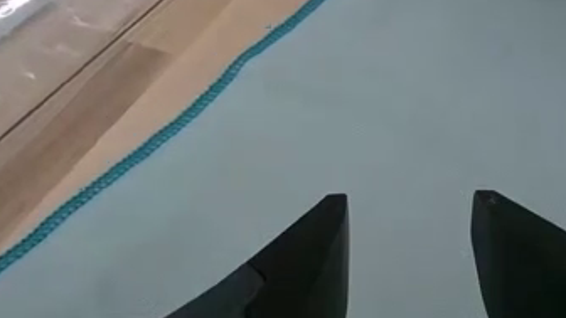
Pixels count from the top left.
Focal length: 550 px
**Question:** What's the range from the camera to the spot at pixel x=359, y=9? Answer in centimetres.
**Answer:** 24.8 cm.

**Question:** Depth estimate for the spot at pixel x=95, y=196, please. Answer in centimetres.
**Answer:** 20.8 cm.

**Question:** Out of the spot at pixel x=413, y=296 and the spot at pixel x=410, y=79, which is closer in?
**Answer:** The spot at pixel x=413, y=296.

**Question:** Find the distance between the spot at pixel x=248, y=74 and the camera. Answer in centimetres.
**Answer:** 23.3 cm.

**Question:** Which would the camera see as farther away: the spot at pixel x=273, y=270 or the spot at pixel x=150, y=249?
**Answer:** The spot at pixel x=150, y=249.

